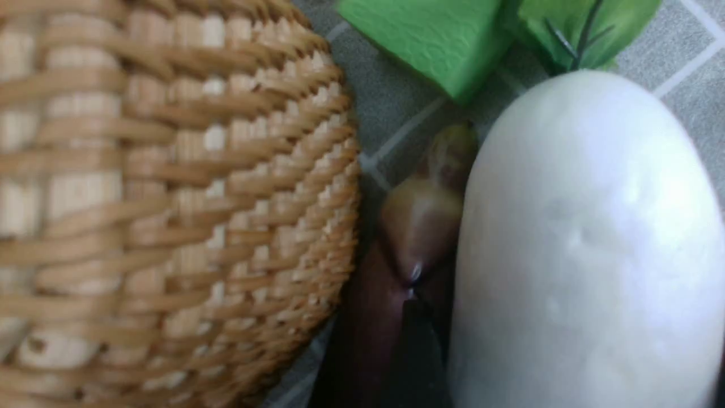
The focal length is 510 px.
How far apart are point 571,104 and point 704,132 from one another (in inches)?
2.52

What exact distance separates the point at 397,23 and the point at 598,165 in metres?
0.058

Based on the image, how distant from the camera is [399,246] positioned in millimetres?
118

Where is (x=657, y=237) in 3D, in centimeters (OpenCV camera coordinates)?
(5.1, 0.5, 9.0)

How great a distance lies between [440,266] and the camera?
0.116 meters

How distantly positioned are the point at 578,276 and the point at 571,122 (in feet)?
0.098

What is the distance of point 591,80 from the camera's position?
4.12 inches

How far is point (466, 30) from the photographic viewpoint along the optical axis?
12.2cm

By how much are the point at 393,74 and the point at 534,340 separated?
3.58 inches

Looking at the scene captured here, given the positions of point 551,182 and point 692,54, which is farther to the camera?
point 692,54

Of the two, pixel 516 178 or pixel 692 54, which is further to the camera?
pixel 692 54

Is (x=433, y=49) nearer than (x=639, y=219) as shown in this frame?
No

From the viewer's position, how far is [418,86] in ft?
0.494

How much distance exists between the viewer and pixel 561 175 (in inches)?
3.76

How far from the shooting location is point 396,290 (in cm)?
11.6

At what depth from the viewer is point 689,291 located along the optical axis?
9.0 cm

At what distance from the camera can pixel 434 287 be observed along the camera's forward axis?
115 millimetres

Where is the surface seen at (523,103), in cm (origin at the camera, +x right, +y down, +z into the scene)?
(3.3, -2.2, 10.8)

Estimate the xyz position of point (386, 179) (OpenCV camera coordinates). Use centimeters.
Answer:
(0.6, -0.9, 15.2)

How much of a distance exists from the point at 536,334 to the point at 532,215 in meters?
0.022
